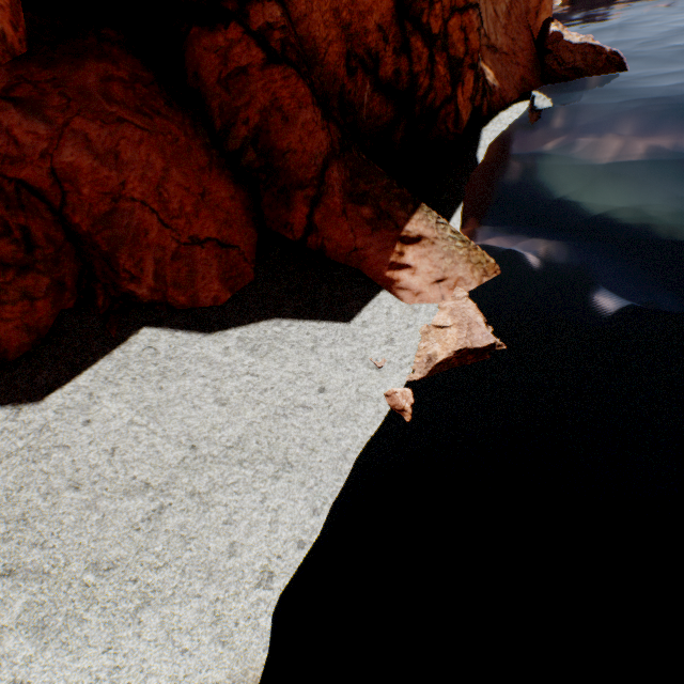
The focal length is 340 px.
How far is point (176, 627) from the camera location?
5.67m

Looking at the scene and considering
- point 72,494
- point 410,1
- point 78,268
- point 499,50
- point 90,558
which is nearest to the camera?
point 90,558

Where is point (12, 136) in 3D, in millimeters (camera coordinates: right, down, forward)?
(-7795, -4864, 8086)

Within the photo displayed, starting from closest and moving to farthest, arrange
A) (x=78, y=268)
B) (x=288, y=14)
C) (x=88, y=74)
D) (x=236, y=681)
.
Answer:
(x=236, y=681), (x=78, y=268), (x=88, y=74), (x=288, y=14)

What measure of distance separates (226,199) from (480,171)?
11793 mm

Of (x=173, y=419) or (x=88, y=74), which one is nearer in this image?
(x=173, y=419)

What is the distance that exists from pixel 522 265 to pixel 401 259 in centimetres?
394

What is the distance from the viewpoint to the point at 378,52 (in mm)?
13312

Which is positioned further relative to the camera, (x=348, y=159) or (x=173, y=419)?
(x=348, y=159)

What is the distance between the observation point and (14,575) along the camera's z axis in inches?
233

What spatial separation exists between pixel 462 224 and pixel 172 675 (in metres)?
14.2

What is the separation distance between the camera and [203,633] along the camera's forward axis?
5.69 meters

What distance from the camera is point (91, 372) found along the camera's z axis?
7805mm

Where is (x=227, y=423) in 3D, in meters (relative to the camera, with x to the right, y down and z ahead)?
(-2.55, 1.82, 7.61)

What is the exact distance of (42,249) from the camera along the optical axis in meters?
8.20

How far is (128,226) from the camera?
28.2 feet

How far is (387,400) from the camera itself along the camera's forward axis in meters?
8.38

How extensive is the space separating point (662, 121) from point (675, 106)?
2.09m

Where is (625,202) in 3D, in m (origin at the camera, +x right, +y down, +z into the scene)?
(10.25, -5.04, 12.36)

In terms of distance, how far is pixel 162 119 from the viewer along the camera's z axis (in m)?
9.84

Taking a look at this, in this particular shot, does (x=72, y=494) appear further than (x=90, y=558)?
Yes

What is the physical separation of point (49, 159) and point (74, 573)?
8964 mm

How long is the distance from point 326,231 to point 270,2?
23.1 ft
